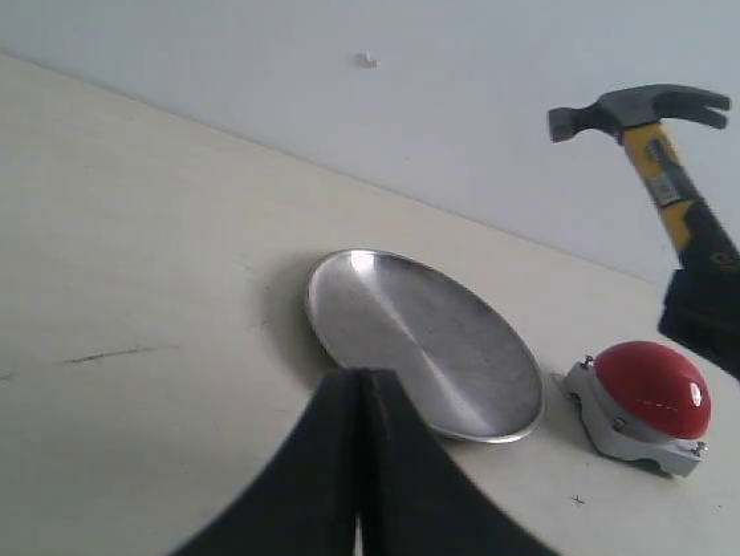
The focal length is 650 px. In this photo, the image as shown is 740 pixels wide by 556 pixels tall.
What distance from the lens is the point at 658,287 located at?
856 millimetres

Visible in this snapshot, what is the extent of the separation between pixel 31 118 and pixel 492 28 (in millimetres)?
422

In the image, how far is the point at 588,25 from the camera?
0.637m

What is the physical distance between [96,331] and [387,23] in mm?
402

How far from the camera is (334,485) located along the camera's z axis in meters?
0.080

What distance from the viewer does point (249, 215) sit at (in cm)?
54.8

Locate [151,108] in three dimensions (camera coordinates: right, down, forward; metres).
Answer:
(-0.213, -0.166, 0.629)

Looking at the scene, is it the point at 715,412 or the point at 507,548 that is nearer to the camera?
the point at 507,548

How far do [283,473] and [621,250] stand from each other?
807 mm

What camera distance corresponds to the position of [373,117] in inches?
26.41

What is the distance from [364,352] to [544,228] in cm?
40.5

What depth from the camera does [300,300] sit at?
483 mm

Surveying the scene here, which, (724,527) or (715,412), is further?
(715,412)

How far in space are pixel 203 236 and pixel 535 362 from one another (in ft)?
0.902

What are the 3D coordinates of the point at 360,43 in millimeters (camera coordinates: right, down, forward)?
(-10, -227, 621)

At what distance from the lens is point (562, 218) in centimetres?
78.0

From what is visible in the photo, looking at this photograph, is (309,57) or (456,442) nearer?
(456,442)

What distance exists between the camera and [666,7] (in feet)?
2.082

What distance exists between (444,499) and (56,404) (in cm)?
29.7

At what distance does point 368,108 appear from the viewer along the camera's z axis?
66.4 cm

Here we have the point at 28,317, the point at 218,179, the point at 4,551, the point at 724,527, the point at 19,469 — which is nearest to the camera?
the point at 4,551

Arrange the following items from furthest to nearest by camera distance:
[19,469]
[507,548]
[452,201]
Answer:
[452,201]
[19,469]
[507,548]

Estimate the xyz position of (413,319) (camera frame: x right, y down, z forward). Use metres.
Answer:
(0.034, 0.033, 0.524)
